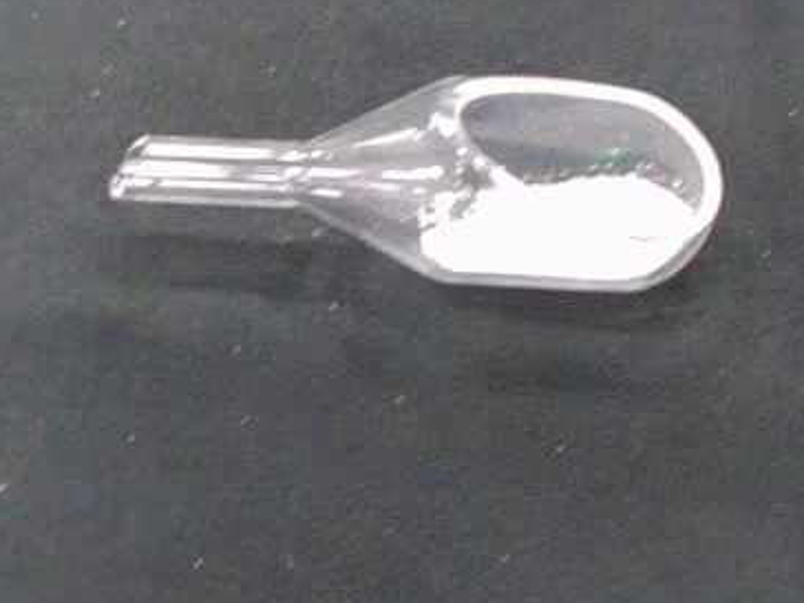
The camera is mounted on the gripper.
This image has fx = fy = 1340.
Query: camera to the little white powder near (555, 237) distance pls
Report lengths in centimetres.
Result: 22.9 centimetres
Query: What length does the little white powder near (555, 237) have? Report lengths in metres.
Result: 0.045 metres
